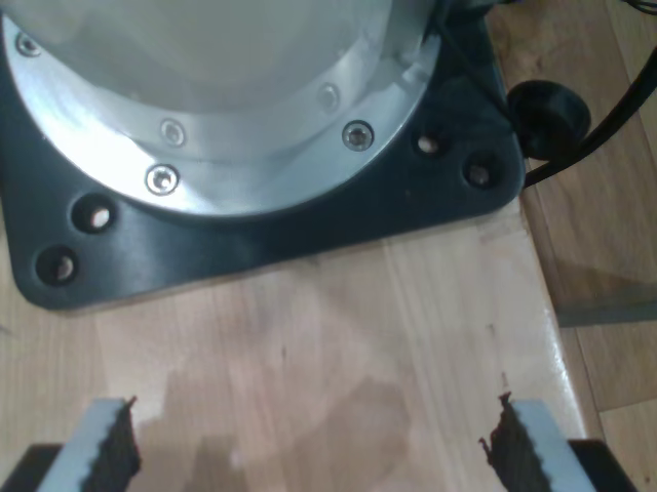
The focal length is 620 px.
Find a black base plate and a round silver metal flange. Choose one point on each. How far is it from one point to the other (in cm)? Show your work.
Black base plate: at (151, 250), depth ≈ 17.4 cm
Round silver metal flange: at (298, 163), depth ≈ 16.7 cm
Difference across the image ≈ 4.7 cm
Depth difference = 17.4 - 16.7 = 0.7 cm
Total distance = √(difference across the image² + depth difference²) = √(4.7² + 0.7²) = 4.8 cm
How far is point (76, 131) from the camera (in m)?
0.17
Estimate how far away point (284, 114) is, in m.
0.16
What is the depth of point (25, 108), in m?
0.18
